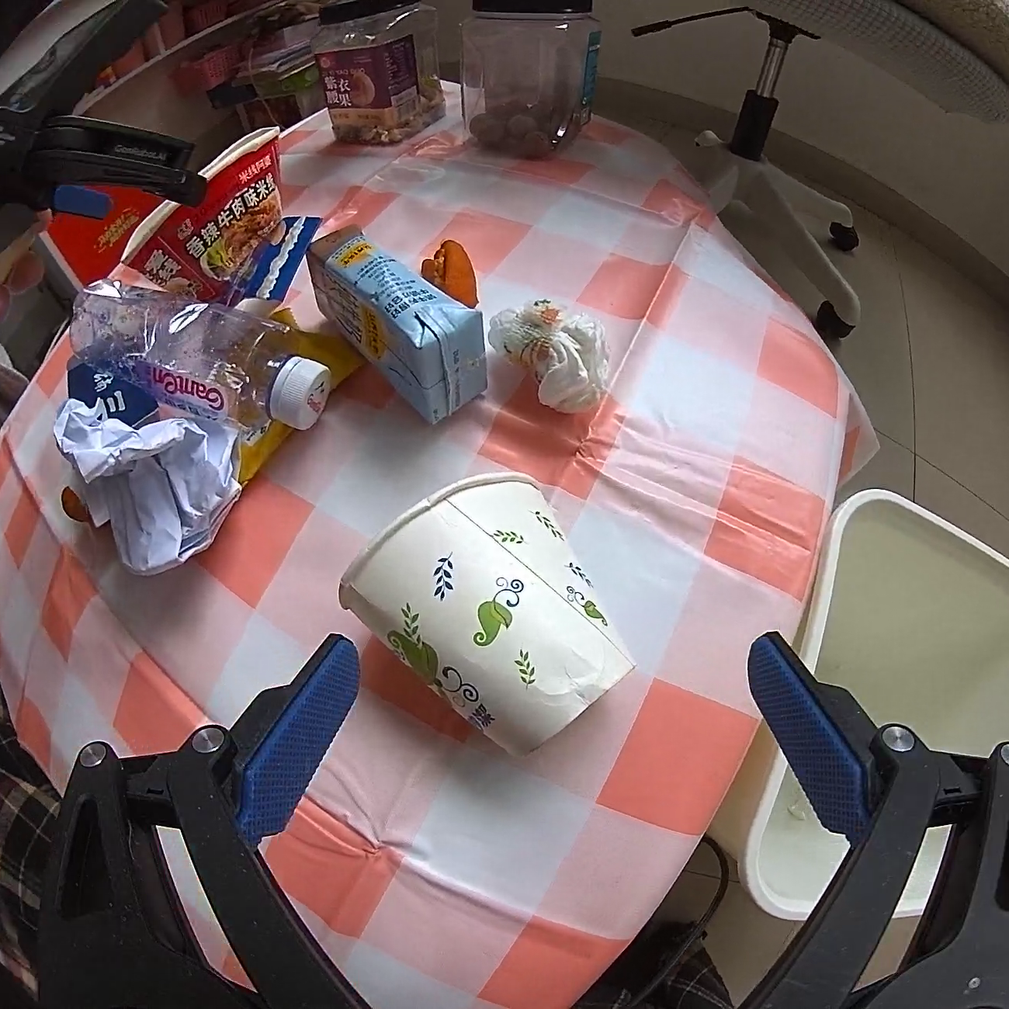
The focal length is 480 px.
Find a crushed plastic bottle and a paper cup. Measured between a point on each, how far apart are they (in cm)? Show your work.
Crushed plastic bottle: pixel (213, 362), depth: about 16.4 cm
Paper cup: pixel (472, 587), depth: about 13.9 cm
Difference in the image plane: about 15.3 cm
Depth difference = 16.4 - 13.9 = 2.5 cm
Straight-line distance = sqrt(difference in the image plane^2 + depth difference^2) = sqrt(15.3^2 + 2.5^2) = 15.5 cm
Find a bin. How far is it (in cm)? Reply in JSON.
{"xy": [929, 625], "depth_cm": 27.0}
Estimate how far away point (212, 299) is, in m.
0.241
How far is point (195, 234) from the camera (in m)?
0.198
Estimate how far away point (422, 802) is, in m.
0.156
